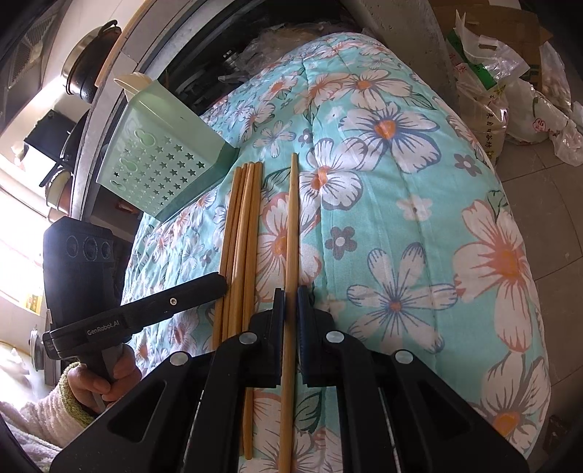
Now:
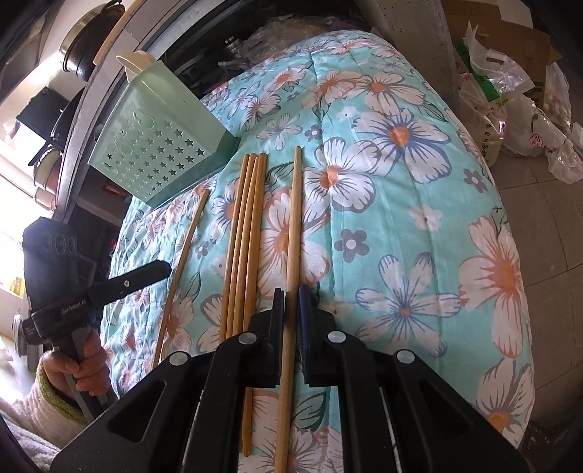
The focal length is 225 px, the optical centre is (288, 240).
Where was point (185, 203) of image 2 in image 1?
[190, 215]
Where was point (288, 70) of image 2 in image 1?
[281, 78]
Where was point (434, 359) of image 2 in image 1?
[431, 356]
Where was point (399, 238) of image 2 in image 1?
[387, 230]
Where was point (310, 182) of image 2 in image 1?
[303, 186]
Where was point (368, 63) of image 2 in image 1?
[355, 63]
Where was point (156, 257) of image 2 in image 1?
[165, 268]
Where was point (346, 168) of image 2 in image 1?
[335, 167]
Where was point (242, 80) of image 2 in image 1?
[240, 93]
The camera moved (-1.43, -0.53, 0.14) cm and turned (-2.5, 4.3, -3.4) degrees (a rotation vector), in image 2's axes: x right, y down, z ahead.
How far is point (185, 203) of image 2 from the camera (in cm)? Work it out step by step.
Same point in image 1: (190, 215)
Lens distortion: too large to triangulate
Estimated depth: about 23.8 cm
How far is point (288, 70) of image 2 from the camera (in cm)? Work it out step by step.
Same point in image 1: (281, 78)
Lens distortion: too large to triangulate
Estimated depth: about 24.8 cm
